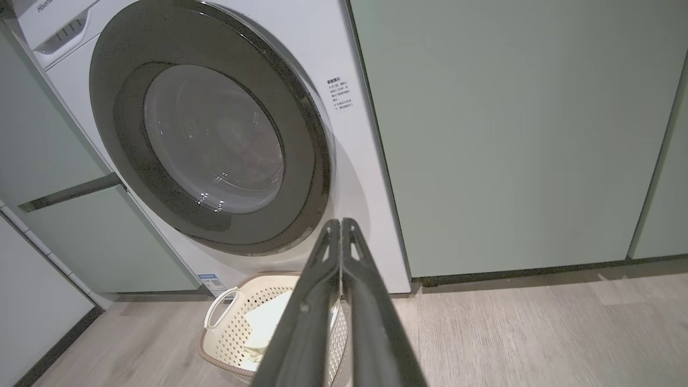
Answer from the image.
The camera is separated from the door at [214, 145] by 51.8cm.
The camera is separated from point [378, 22] by 34.3cm.
The camera is separated from point [461, 223] by 49.0cm.
The camera is separated from point [200, 328] by 77.7cm.
The camera is separated from point [492, 350] by 49.3cm.
The camera is separated from point [269, 158] by 51.0cm.
Point [484, 28] sits 32.7cm from the camera.
